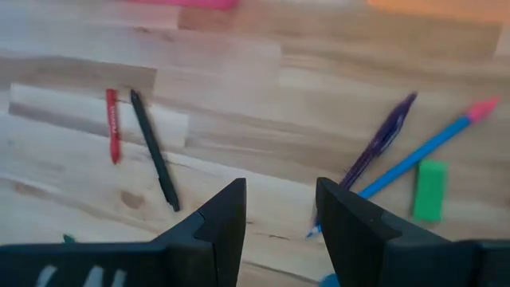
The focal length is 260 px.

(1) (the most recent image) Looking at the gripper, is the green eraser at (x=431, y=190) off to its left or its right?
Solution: right
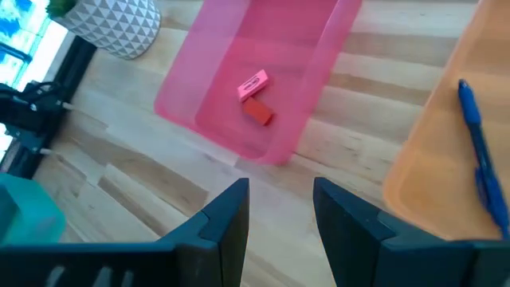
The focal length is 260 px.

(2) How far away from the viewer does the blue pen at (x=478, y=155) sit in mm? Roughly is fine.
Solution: 224mm
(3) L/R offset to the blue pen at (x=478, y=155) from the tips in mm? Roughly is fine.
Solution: 180mm to the right
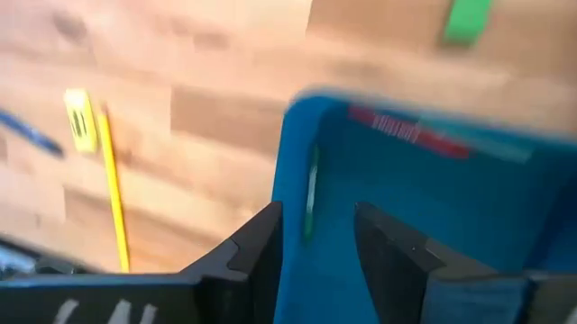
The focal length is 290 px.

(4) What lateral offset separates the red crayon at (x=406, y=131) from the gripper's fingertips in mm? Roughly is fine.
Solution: 69mm to the right
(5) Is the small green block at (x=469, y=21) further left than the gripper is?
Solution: nope
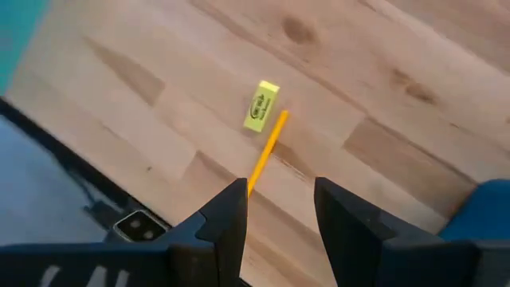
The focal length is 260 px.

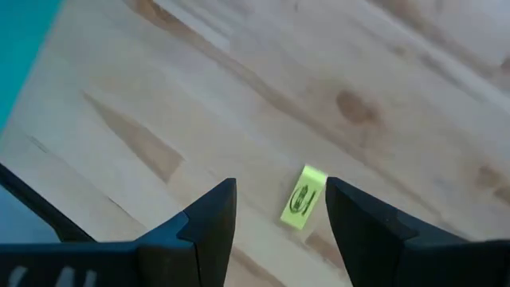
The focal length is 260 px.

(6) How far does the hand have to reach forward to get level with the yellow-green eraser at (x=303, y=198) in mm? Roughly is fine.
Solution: 85mm
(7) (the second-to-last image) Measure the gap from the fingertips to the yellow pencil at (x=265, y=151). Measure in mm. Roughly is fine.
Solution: 154mm
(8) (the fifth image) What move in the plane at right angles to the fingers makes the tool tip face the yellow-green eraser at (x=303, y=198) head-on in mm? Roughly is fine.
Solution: 24mm to the right, then 59mm down
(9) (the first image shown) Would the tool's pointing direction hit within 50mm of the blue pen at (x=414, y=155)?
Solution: nope
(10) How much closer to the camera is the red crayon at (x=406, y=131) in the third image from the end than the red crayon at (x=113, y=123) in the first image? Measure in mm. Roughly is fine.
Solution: 101mm
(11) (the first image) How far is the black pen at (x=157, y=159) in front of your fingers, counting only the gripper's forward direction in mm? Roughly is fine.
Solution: 165mm
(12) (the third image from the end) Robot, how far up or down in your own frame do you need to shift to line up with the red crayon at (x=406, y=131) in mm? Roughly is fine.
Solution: 4mm up
